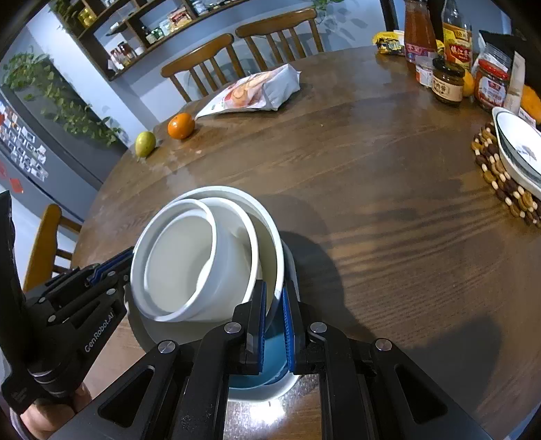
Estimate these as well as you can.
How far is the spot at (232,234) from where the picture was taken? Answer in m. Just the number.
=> 0.143
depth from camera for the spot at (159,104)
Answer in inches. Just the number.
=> 47.1
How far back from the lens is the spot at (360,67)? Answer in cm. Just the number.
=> 35.4
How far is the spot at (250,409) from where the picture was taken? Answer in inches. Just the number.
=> 5.0
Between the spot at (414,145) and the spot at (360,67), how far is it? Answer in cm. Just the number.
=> 29.1
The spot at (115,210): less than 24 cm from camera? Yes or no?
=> No
